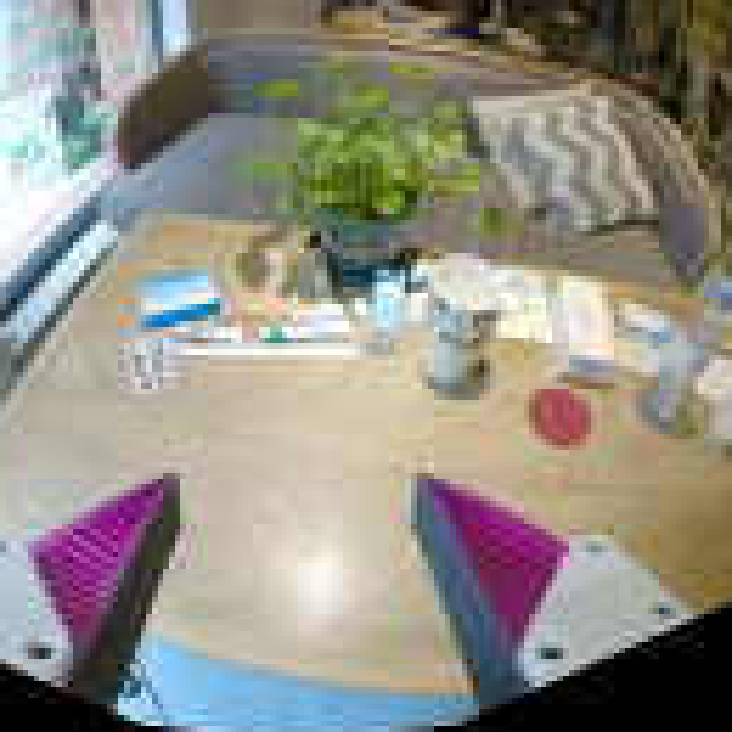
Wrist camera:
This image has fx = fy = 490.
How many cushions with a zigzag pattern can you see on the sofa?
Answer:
Just one.
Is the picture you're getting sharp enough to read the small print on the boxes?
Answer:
No, the image is too blurry to make out small print.
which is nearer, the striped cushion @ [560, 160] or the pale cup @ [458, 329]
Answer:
The pale cup, by the look of it.
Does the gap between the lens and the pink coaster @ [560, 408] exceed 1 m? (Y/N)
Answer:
N
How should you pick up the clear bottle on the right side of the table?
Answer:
Grip it gently around the body and keep it upright, since thin plastic can crush easily.
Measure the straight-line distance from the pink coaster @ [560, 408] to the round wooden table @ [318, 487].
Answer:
About 0.316 m.
